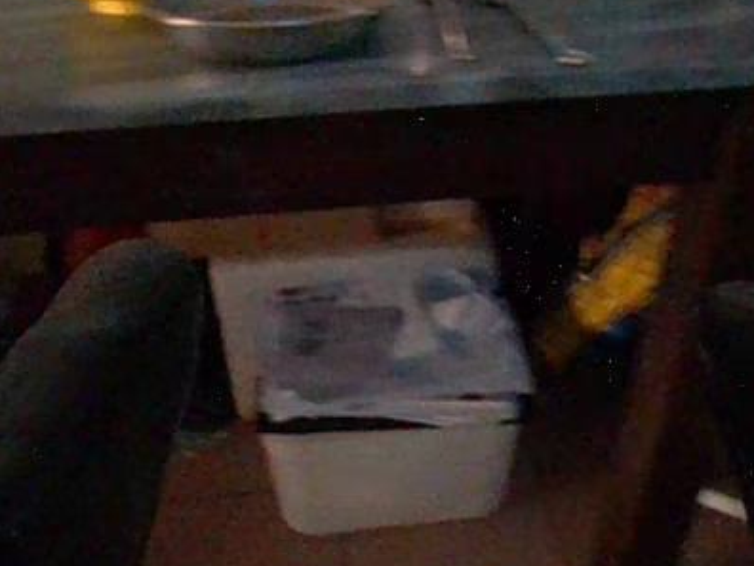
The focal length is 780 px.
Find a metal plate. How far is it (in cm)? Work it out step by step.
Position in the image: (210, 0)
Edges: (147, 10), (379, 10)
Span in pixels = 379 - 147 = 232 px
Actual span ≈ 14.0 cm
Depth = focal length × actual span / span in pixels = 780 × 14.0 / 232 = 47.1 cm
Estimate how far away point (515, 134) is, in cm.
44.3
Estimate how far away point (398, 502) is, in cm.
94.8
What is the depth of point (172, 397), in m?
0.089
